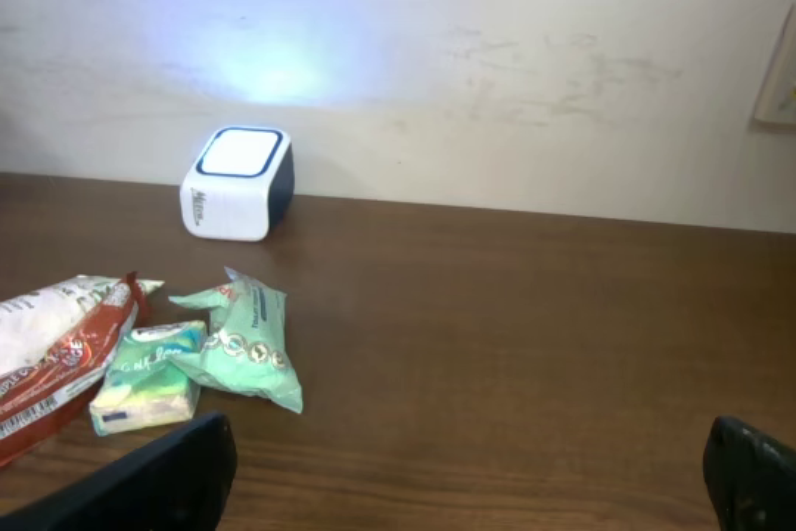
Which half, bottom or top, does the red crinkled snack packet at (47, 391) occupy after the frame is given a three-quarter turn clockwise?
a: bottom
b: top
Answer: a: bottom
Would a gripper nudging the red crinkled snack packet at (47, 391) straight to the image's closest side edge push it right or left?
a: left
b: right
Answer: a: left
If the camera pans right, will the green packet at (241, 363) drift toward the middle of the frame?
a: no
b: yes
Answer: a: no
